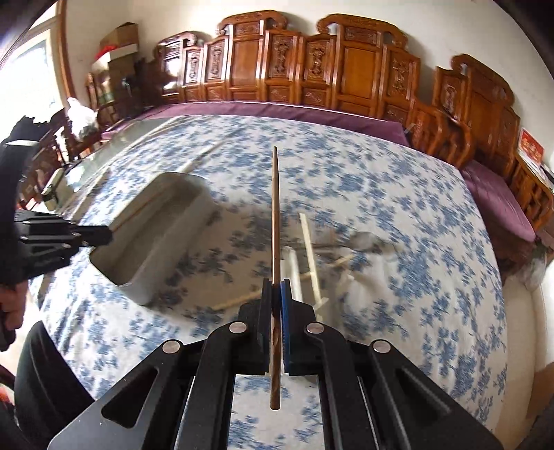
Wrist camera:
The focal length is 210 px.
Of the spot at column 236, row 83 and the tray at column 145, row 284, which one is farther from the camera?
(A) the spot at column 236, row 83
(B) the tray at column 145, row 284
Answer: (A) the spot at column 236, row 83
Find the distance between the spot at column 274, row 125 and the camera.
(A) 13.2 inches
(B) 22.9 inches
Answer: (B) 22.9 inches
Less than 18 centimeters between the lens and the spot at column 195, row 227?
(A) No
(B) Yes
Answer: (A) No
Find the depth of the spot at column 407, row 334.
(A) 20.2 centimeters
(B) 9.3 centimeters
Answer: (A) 20.2 centimeters
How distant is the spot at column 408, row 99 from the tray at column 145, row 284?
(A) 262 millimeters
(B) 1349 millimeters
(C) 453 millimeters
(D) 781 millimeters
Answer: (B) 1349 millimeters
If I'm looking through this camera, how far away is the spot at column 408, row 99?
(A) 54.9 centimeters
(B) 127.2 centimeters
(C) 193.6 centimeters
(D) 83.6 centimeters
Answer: (D) 83.6 centimeters
